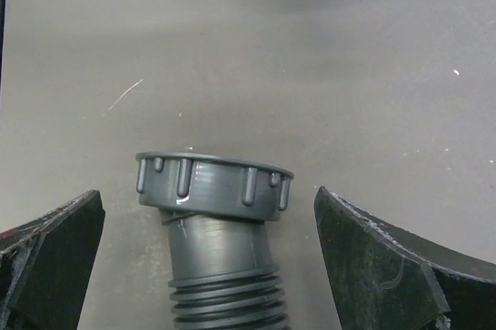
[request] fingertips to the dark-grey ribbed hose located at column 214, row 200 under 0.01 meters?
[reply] no
